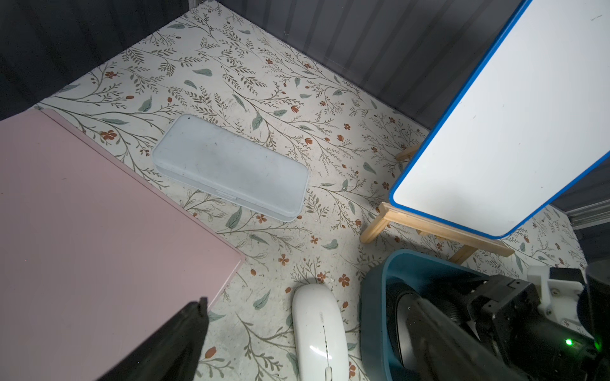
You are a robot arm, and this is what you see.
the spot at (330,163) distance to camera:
15.6 inches
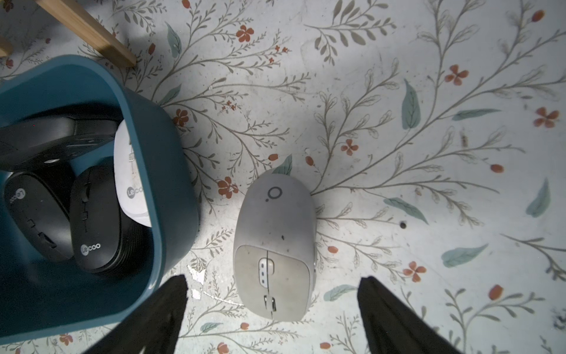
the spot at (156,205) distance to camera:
4.8 inches
